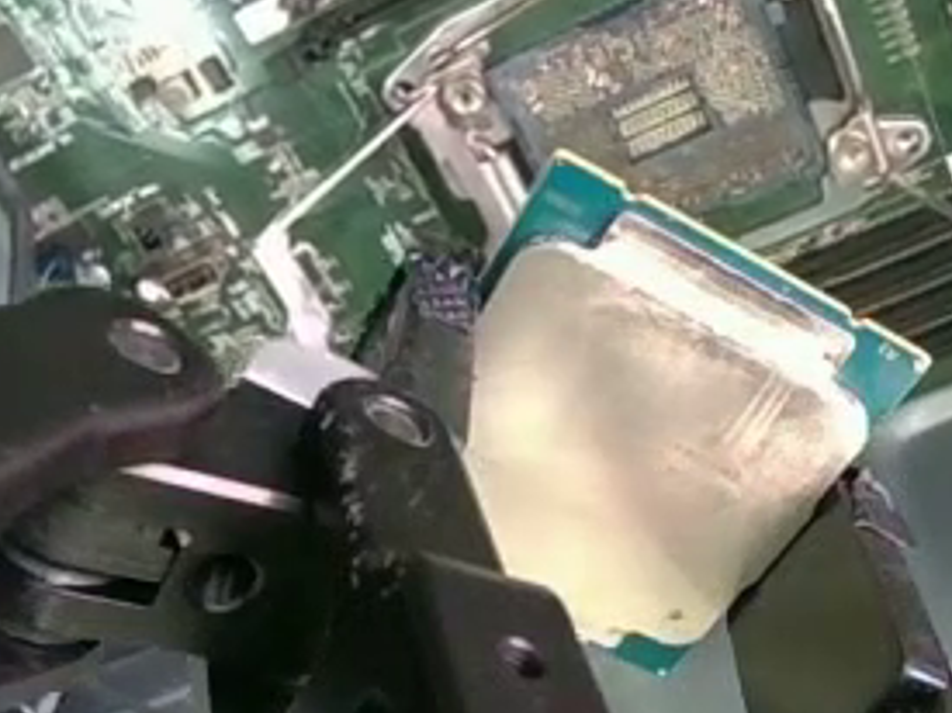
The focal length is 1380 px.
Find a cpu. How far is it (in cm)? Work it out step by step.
Location: (656, 430)
Endpoints: (475, 335), (805, 524)
Size in the image = √((805 - 475)² + (524 - 335)²) = 380 px
True size ≈ 4.2 cm
Depth = focal length × true size / size in the image = 1380 × 4.2 / 380 = 15.3 cm
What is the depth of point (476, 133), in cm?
29.3
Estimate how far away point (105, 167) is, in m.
0.31
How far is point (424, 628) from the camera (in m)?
0.09
